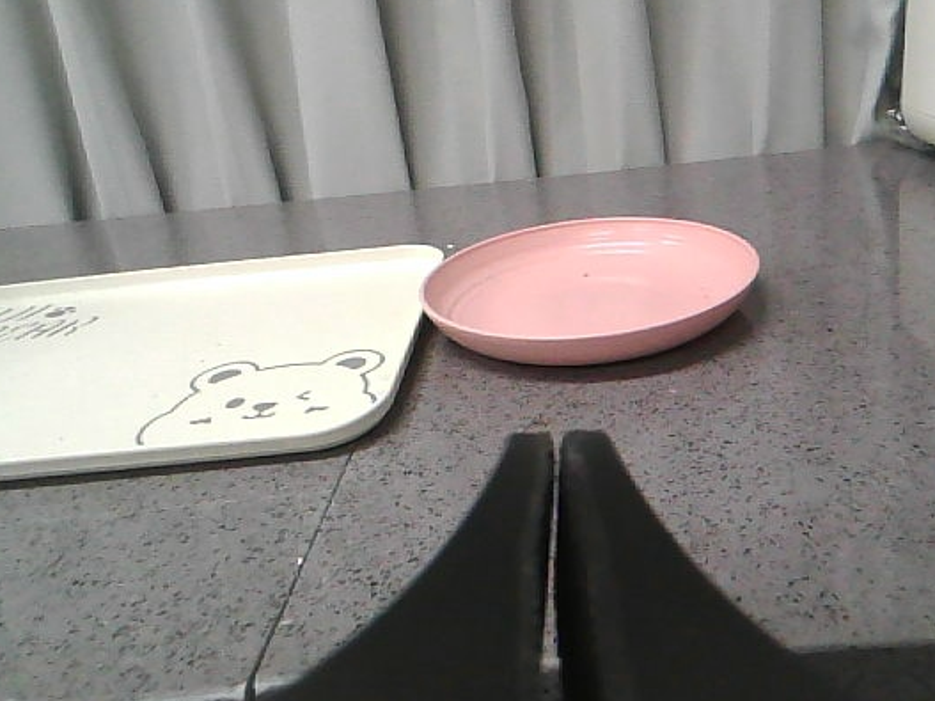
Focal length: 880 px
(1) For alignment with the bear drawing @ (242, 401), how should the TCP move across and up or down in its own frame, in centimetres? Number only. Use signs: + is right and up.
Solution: [-15.9, -15.0]
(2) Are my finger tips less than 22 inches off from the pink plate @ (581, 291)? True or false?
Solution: True.
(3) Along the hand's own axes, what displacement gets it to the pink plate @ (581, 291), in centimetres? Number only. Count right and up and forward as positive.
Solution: [1.8, -13.3, 40.7]
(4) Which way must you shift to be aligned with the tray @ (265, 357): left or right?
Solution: left
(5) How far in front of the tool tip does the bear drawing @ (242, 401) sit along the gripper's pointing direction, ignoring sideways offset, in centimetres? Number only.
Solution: 30.0
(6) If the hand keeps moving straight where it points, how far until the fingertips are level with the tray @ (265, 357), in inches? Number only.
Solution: 13.9
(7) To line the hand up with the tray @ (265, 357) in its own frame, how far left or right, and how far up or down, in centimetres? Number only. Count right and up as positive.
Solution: [-16.4, -15.1]
